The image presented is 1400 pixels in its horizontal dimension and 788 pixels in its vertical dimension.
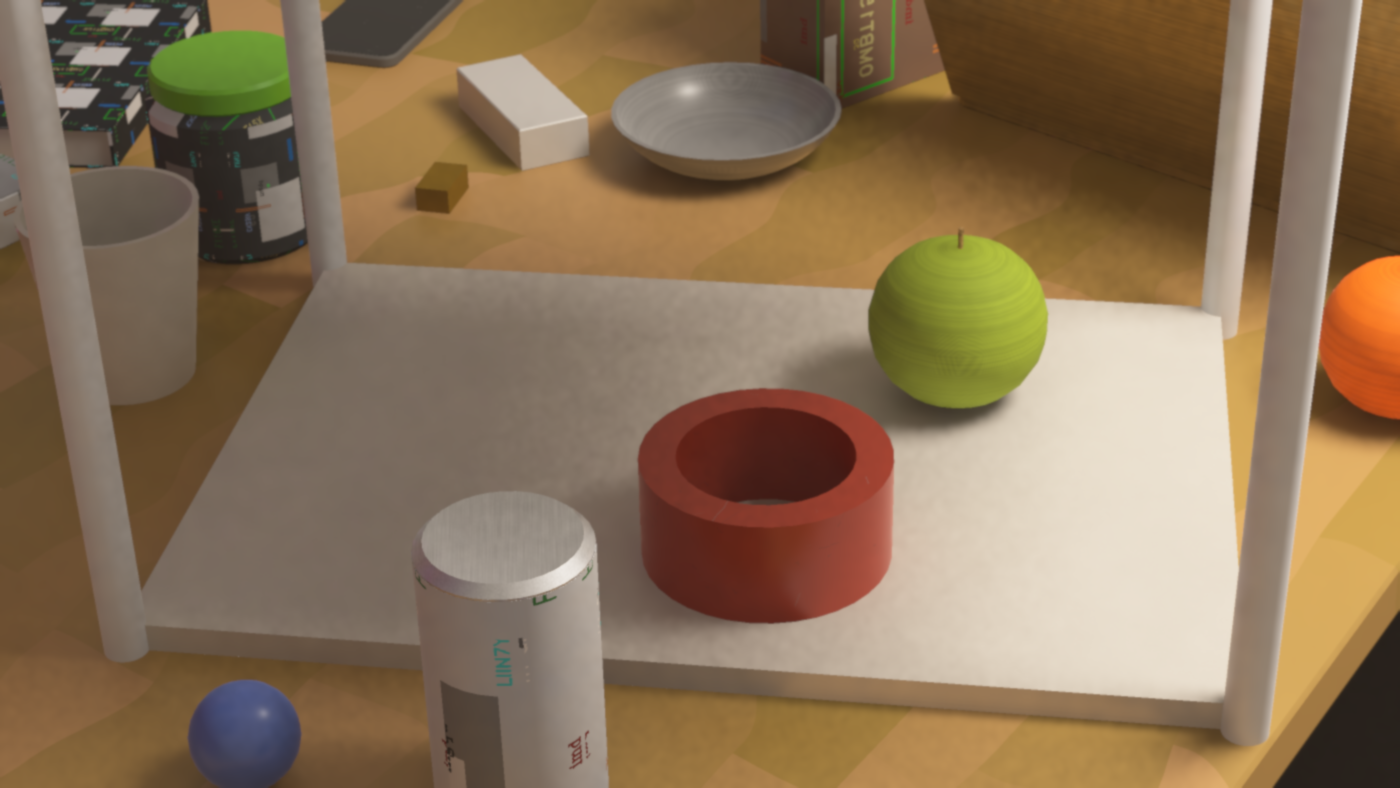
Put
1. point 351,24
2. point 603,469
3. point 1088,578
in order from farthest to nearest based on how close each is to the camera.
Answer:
point 351,24
point 603,469
point 1088,578

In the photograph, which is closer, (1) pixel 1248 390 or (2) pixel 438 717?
(2) pixel 438 717

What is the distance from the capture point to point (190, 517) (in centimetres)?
109.5

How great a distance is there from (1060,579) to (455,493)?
10.65 inches

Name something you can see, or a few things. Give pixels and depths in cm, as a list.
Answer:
- block [441, 187]: 136.4 cm
- cup [138, 275]: 115.9 cm

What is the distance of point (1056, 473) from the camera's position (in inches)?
43.71

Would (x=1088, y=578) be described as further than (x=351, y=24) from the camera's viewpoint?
No

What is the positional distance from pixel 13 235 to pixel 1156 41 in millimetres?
622

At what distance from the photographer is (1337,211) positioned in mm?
1315

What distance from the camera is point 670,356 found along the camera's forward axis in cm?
120.5

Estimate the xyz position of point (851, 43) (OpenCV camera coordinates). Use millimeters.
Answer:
(89, -206, 1456)

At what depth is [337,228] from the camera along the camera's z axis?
1279 millimetres

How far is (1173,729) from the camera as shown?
976 millimetres

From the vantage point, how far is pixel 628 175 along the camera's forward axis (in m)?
1.404

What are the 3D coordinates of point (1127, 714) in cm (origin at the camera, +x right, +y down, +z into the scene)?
(16.9, 12.6, 97.8)

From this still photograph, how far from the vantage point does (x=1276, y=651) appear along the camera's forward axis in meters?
0.946

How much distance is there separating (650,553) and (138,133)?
56.7 cm

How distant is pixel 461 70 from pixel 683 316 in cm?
30.7
